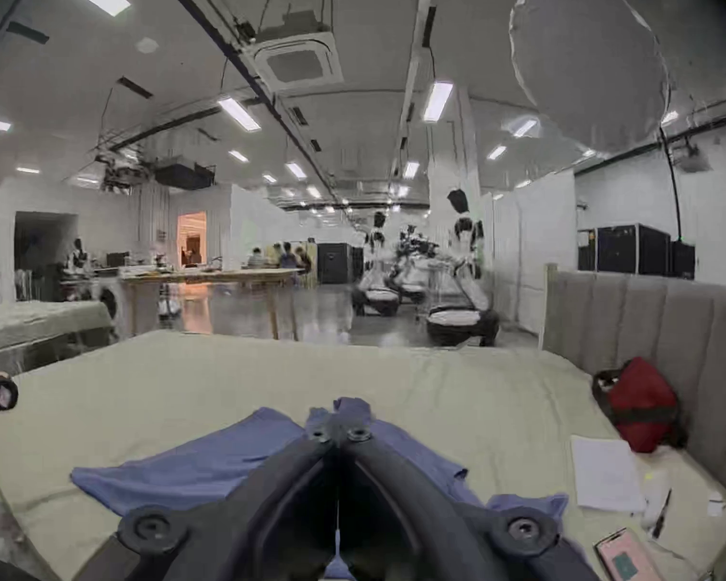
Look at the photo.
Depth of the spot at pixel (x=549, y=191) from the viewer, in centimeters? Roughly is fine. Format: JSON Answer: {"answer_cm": 237}
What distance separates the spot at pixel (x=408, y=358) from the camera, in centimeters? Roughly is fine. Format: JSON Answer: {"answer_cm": 100}
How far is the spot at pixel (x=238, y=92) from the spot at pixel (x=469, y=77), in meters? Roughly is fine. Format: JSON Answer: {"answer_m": 5.17}
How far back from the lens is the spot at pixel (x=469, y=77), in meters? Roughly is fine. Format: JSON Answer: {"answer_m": 4.69}
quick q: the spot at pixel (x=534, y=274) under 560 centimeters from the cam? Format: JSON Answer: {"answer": true}
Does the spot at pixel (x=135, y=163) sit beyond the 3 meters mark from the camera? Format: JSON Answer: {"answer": true}
